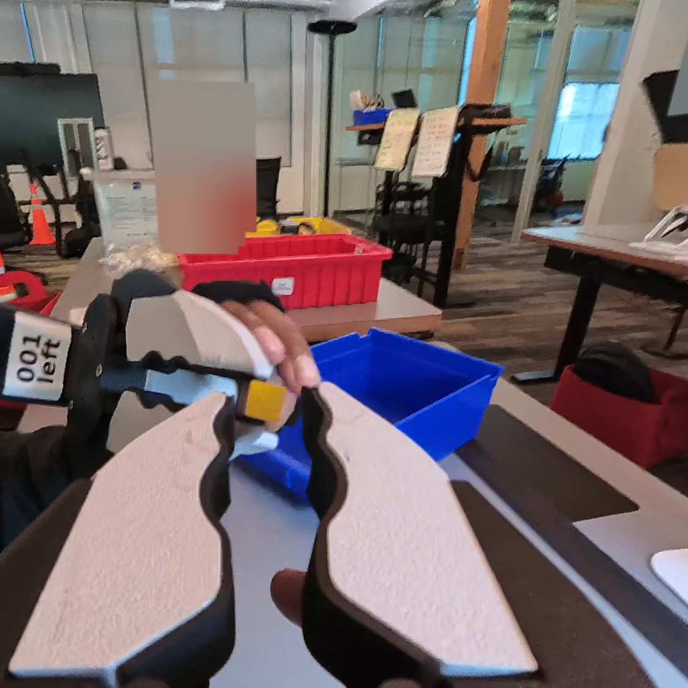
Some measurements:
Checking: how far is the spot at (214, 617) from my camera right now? around 6 centimeters
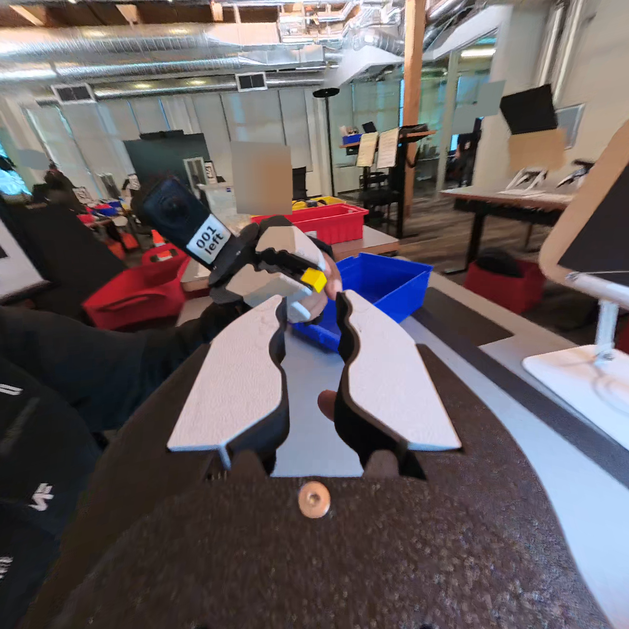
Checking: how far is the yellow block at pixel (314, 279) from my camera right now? around 16 centimeters
